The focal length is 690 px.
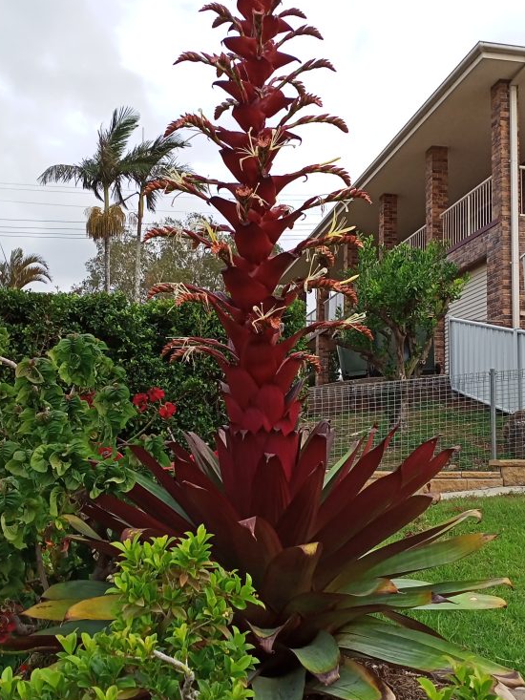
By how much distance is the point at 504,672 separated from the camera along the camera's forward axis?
233 cm

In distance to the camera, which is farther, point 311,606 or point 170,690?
point 311,606

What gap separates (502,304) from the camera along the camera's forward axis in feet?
45.1

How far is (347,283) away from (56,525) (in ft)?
4.42

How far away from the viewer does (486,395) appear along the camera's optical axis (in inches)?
447

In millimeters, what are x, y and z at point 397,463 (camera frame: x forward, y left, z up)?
(9639, -1897, -1597)

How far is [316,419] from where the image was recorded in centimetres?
1053

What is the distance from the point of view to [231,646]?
1.31m

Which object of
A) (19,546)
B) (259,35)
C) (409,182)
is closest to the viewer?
(19,546)

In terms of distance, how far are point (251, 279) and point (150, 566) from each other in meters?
1.27

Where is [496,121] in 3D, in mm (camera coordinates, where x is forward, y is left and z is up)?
(14194, -4710, 4569)

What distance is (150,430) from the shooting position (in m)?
7.49

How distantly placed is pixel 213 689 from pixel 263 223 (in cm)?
162

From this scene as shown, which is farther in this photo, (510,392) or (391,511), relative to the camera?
(510,392)

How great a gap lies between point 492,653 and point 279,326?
2.08 metres

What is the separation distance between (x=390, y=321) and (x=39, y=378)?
11.0 metres

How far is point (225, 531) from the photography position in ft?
7.46

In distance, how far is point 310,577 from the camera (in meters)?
2.26

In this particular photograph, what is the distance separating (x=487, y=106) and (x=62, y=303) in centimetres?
1139

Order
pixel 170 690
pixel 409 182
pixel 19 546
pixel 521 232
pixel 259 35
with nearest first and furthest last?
pixel 170 690, pixel 19 546, pixel 259 35, pixel 521 232, pixel 409 182

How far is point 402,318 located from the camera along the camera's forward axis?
42.7ft

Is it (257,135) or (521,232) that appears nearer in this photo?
(257,135)

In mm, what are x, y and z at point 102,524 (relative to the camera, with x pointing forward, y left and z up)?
(2620, 613, -670)
